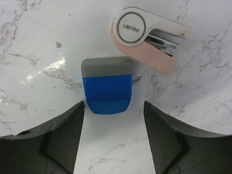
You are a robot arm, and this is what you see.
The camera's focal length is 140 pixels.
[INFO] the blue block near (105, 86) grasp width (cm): 4.2
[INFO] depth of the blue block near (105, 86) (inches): 4.8
